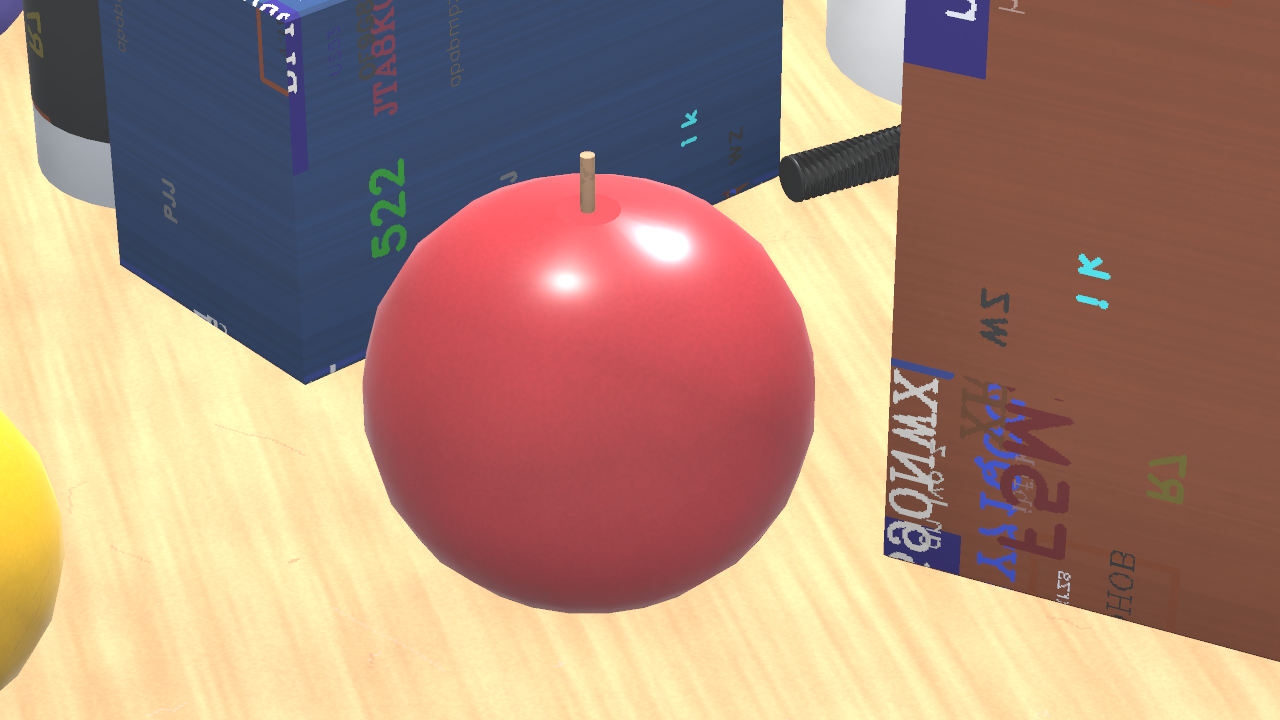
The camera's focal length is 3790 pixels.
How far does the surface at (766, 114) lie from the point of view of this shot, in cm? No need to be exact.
77

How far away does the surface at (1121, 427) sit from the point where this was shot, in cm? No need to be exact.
62

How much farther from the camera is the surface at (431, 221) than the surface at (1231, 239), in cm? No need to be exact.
11

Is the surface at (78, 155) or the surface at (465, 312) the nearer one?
surface at (465, 312)

